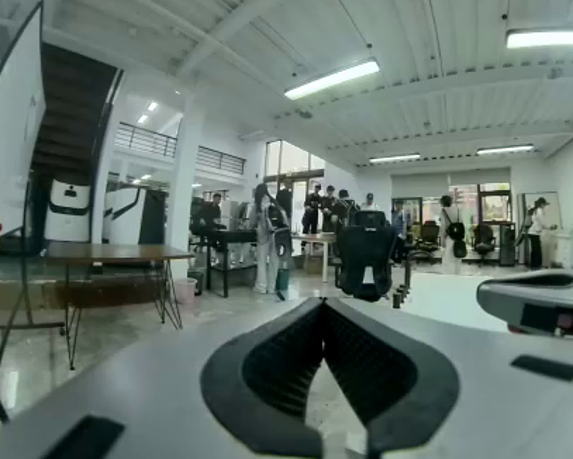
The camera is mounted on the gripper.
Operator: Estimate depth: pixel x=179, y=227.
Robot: 2.58 m.
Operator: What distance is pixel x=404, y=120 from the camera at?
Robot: Around 3.08 m.
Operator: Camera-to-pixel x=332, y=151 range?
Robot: Around 4.76 m.
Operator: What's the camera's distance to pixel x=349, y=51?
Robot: Somewhere near 1.76 m.
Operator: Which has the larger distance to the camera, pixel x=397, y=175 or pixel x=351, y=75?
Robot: Farther: pixel x=397, y=175
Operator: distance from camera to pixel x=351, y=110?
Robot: Approximately 2.72 m.
